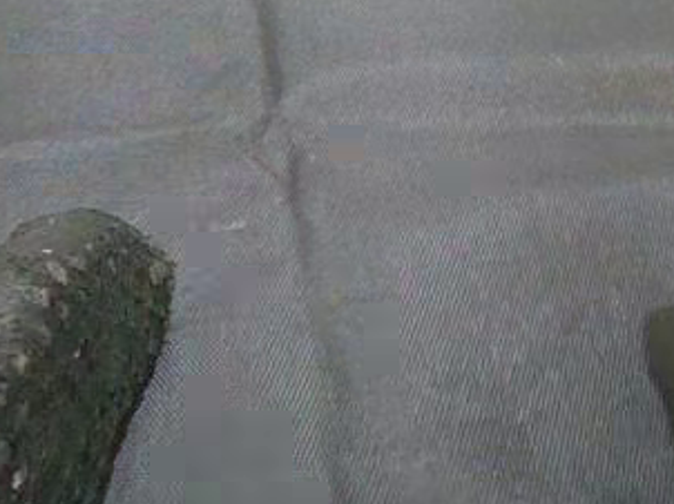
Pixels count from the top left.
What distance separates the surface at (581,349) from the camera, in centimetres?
Close to 11.1 centimetres.
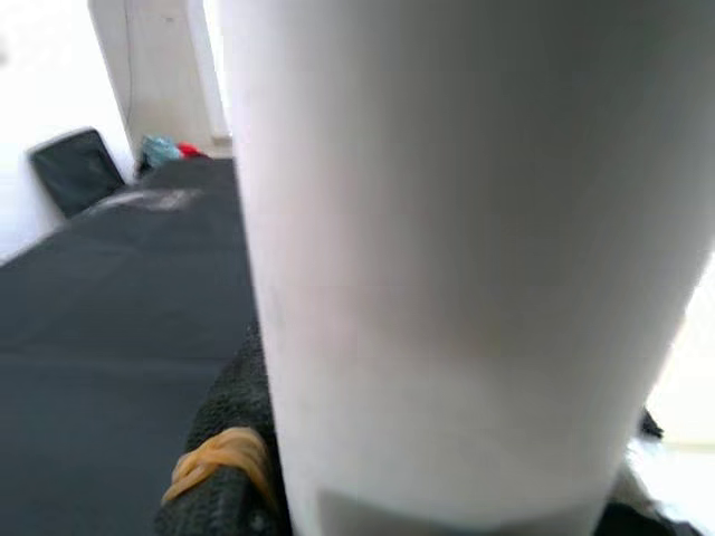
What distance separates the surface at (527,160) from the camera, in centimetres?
Close to 4.3 centimetres.
